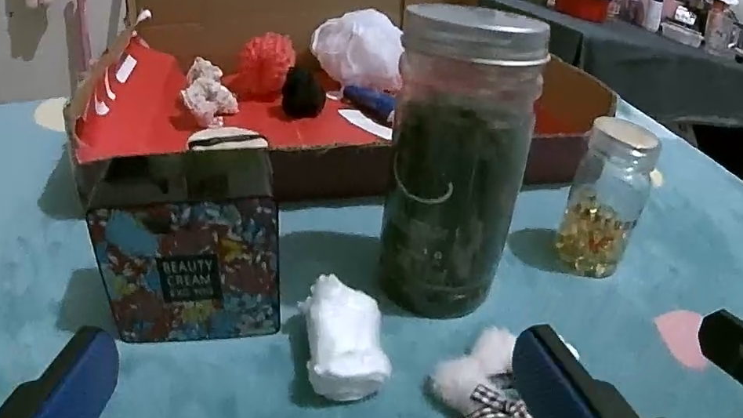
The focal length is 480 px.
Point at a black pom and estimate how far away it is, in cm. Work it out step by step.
Location: (304, 92)
Edge pixels: (303, 67), (303, 118)
Apparent size = 118 - 67 = 51 px
Physical size: about 4.1 cm
Depth = focal length * physical size / apparent size = 480 * 4.1 / 51 = 38.6 cm
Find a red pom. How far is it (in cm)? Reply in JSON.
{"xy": [266, 63], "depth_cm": 39.8}
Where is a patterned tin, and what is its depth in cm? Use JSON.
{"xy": [183, 267], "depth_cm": 16.8}
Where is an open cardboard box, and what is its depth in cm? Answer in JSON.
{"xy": [280, 1], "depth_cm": 45.8}
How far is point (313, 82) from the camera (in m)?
0.374
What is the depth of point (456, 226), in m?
0.180
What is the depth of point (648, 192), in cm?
20.7
